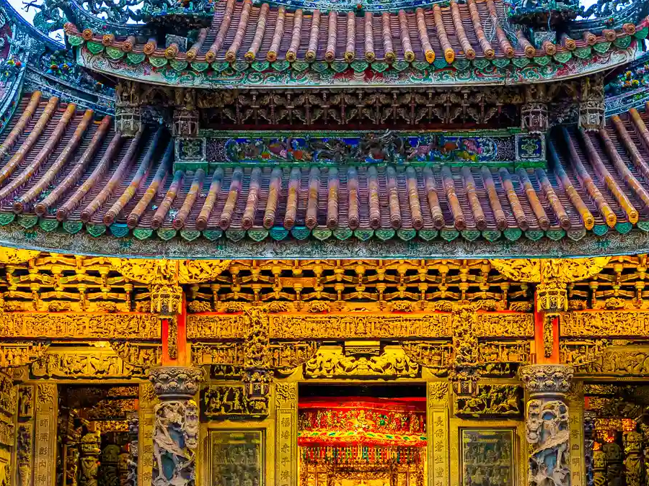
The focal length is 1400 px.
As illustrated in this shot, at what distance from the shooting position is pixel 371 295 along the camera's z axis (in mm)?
16615

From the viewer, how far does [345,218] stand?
48.7 ft

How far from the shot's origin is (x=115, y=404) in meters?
20.3

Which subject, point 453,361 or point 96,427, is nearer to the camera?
point 453,361

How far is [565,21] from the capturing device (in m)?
16.9

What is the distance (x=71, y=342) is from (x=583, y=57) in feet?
22.5

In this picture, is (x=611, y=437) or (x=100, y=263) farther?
(x=611, y=437)

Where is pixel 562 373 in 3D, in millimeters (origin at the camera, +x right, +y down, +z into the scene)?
(2639, 1446, 15379)

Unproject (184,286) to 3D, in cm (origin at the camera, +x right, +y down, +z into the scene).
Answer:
(-158, 49, 1573)

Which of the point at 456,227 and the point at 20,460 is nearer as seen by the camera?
the point at 456,227

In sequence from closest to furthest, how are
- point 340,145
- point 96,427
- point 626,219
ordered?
point 626,219
point 340,145
point 96,427

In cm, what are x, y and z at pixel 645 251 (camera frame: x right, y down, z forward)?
(333, 9, 1437)

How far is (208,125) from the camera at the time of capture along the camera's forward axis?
17.0 meters

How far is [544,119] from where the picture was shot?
1657 centimetres

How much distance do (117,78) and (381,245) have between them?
13.3ft

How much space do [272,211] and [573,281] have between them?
348 centimetres

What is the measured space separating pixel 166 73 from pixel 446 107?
10.9 feet

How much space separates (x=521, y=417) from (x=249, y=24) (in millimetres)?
6214

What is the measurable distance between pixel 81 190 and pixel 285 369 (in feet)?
11.0

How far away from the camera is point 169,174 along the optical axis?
1663cm

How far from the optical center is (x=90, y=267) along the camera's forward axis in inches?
606

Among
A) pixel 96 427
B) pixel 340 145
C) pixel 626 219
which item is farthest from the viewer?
pixel 96 427

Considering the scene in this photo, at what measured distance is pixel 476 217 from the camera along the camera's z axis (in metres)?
14.7
